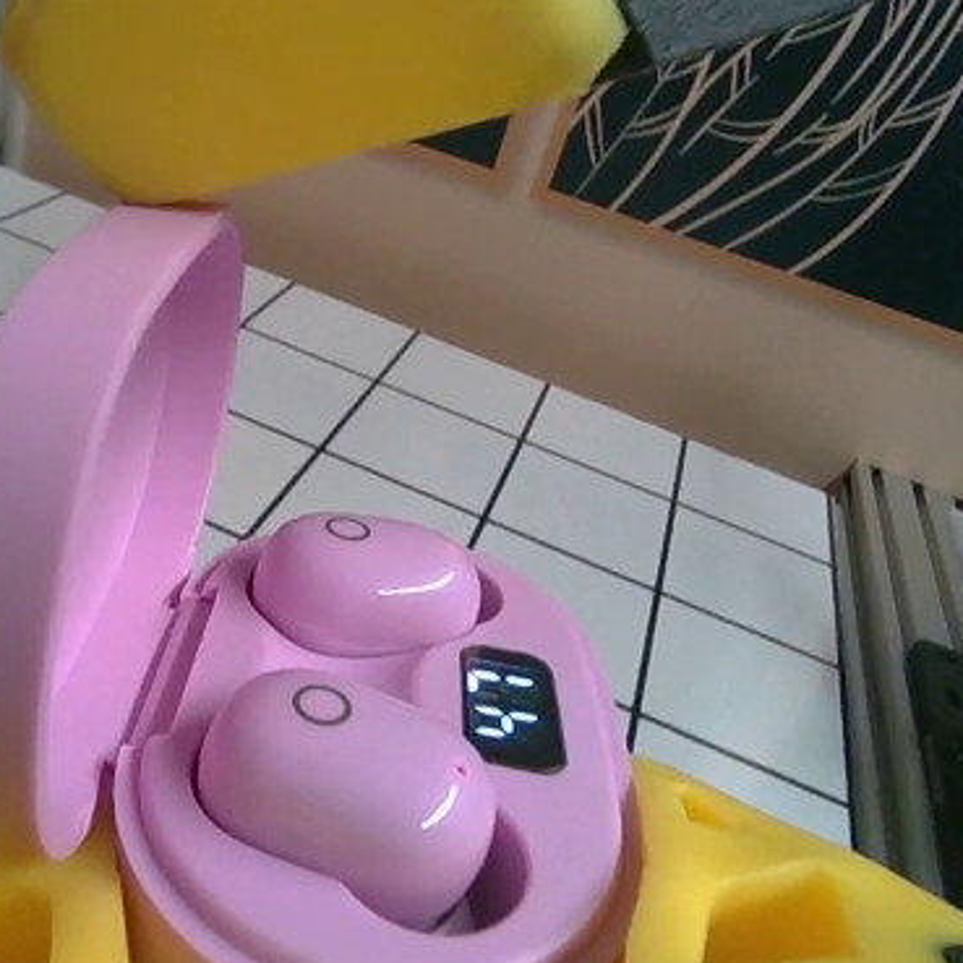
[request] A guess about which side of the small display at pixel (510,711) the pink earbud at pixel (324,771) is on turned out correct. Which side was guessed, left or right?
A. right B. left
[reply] B
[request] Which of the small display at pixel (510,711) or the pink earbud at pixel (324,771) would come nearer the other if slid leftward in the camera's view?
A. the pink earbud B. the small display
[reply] B
